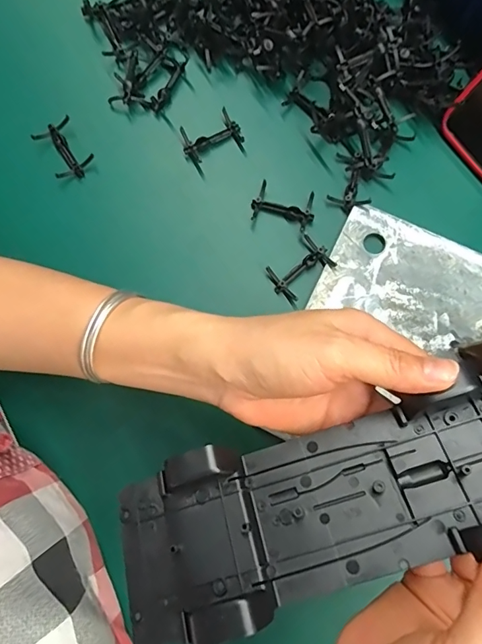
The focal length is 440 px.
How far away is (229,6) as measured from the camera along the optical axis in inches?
14.90

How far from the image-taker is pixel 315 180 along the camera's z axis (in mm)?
371

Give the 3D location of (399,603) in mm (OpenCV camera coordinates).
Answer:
(76, 135, 208)

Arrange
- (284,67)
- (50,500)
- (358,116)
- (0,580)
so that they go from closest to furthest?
(0,580) → (50,500) → (358,116) → (284,67)

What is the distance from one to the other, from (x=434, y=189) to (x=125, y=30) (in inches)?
12.06

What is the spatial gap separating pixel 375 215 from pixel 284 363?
206mm

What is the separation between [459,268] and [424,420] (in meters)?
0.176

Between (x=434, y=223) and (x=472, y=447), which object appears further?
(x=434, y=223)

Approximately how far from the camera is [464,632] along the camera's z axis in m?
0.158

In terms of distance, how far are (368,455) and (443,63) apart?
0.315 m

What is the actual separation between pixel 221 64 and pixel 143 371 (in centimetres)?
29.2

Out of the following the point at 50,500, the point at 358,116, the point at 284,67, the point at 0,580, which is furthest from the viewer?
the point at 284,67

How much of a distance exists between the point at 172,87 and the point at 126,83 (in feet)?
0.125

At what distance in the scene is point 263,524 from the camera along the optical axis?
0.210 metres

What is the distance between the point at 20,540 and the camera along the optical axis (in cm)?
21.1

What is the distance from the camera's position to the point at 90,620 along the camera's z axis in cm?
22.0

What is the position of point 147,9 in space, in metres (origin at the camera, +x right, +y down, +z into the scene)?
(-0.077, -0.258, 0.360)

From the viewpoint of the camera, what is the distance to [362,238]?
348 mm

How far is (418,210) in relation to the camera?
36.8cm

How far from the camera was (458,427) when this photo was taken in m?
0.210

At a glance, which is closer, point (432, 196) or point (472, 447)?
point (472, 447)

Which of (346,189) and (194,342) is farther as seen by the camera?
(346,189)

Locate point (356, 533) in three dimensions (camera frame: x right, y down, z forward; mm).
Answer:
(53, 97, 199)
